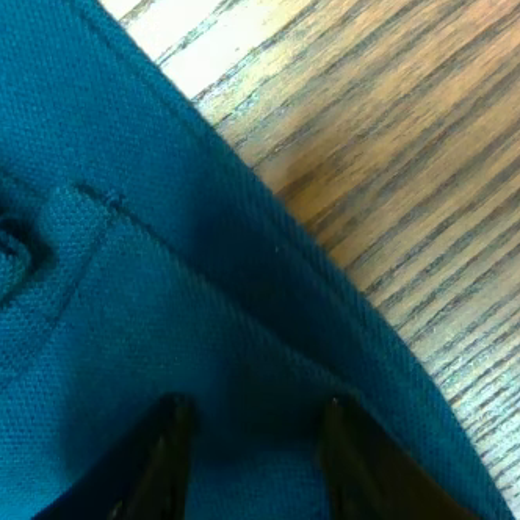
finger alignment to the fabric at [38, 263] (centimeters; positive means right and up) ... -3.8, 3.0
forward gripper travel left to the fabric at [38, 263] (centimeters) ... 0.7
